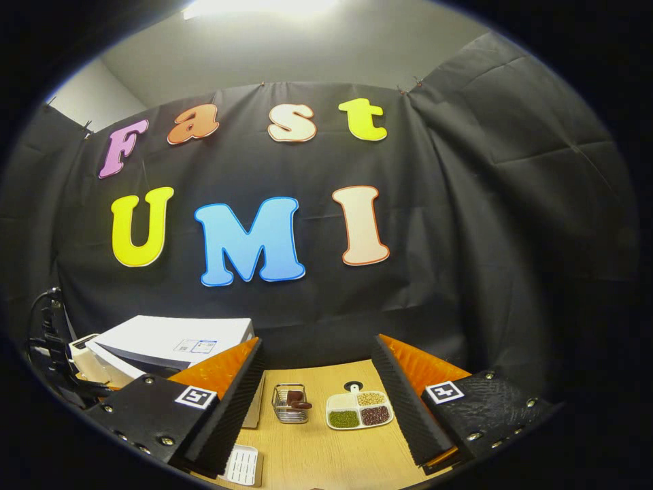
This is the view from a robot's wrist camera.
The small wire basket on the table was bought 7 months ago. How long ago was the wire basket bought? 7 months ago
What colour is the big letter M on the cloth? The letter M is blue.
How much distance separates the camera from the divided dish located at [358, 409] in cm? Use a full sentence. The depth of the divided dish located at [358, 409] is 38.3 cm.
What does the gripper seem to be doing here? It seems to be getting ready to handle the small items on the wooden table, such as the wire basket or the dish of beans.
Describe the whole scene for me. A two-fingered gripper points towards a light wooden table that holds a small wire basket, a sectioned dish of what look like beans or grains, and a white slotted tray. Behind the table hangs a black cloth with large colourful letters on it, and a white box sits to the left.
Please verify whether the lens is less than 44 cm from the point at [238, 270]. No
